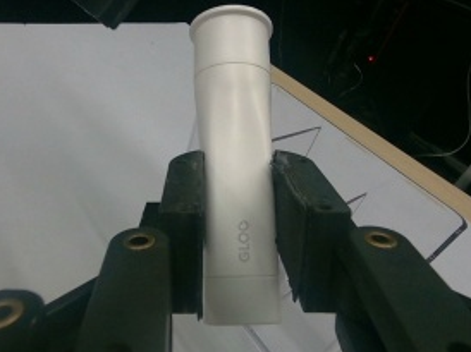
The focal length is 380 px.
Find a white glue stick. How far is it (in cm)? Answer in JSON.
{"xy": [232, 28], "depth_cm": 11.2}
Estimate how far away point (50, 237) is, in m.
0.224
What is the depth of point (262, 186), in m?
0.095
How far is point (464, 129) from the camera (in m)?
1.542
